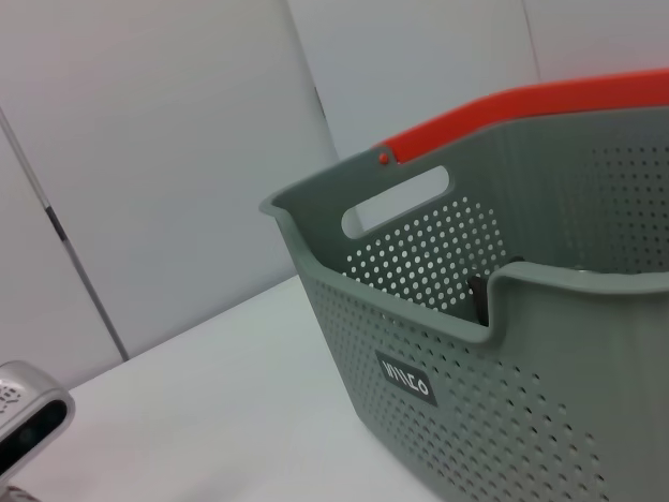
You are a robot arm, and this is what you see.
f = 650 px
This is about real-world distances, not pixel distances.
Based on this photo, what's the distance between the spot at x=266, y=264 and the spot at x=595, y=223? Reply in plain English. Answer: Estimated: 0.494m.
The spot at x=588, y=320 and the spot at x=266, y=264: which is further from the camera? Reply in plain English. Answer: The spot at x=266, y=264 is further.
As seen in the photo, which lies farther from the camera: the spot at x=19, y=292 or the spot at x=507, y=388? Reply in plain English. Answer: The spot at x=19, y=292 lies farther out.
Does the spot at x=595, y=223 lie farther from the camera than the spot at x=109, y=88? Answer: no
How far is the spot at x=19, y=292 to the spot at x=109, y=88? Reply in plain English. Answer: Just about 0.267m.
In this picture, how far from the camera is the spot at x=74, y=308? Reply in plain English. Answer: The camera is 0.818m from the spot at x=74, y=308.
